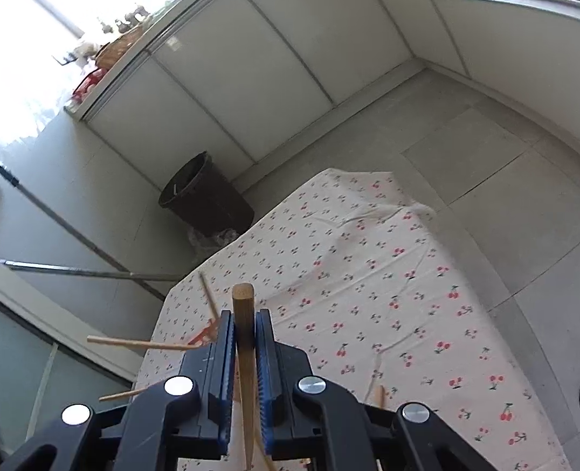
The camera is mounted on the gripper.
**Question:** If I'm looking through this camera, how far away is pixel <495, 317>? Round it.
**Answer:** 53 cm

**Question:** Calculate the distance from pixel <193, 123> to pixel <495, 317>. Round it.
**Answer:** 118 cm

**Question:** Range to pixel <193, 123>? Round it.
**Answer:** 121 cm

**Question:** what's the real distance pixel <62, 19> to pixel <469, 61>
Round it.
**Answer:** 203 cm

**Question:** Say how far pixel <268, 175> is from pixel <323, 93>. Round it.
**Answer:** 43 cm

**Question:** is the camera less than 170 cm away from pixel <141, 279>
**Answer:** yes

